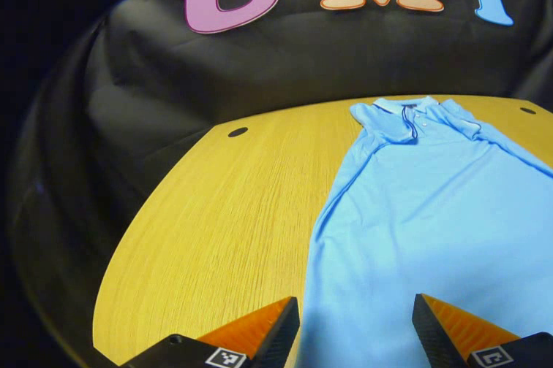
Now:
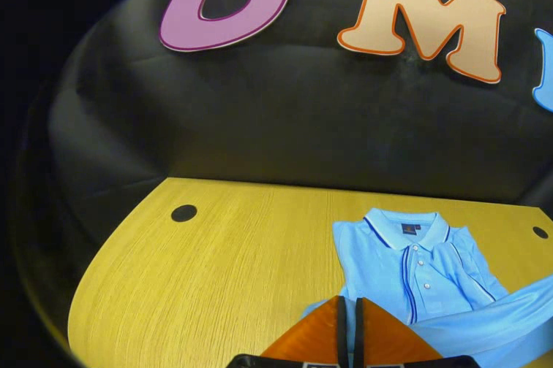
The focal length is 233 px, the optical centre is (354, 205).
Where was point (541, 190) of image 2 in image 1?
[527, 86]
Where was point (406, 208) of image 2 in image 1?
[405, 98]
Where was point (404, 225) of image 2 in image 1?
[404, 105]
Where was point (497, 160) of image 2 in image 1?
[466, 62]
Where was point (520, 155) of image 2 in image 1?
[486, 57]
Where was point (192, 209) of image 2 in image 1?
[243, 129]
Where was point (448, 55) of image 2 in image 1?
[397, 0]
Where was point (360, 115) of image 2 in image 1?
[351, 45]
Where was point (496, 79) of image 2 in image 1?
[440, 8]
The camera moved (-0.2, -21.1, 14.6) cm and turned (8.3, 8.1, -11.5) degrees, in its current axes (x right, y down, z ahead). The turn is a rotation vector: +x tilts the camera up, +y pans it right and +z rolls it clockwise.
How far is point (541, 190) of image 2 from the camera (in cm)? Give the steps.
Same point in image 1: (527, 86)
Lens distortion: too large to triangulate
Estimated depth ≈ 55.7 cm
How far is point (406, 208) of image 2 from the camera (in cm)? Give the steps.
Same point in image 1: (405, 98)
Lens distortion: too large to triangulate
Estimated depth ≈ 47.5 cm
